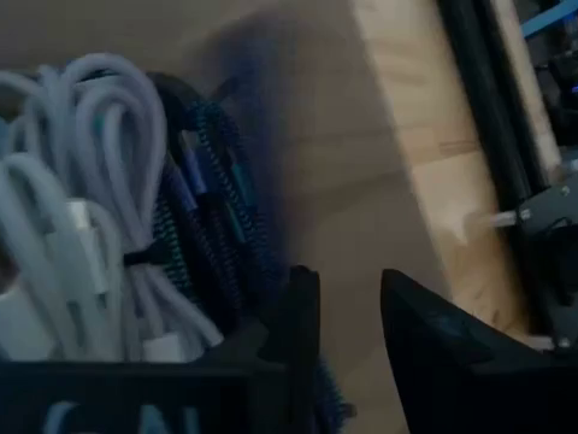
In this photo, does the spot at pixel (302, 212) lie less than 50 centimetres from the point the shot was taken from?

yes

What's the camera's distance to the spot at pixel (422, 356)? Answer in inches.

approx. 2.9 inches

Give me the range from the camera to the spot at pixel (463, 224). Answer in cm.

approx. 29.2 centimetres

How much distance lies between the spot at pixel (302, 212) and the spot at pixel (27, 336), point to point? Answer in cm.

approx. 12.9 centimetres

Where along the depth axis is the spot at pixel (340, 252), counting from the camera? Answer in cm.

approx. 21.3 centimetres

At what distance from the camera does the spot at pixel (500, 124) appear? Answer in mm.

approx. 327 millimetres

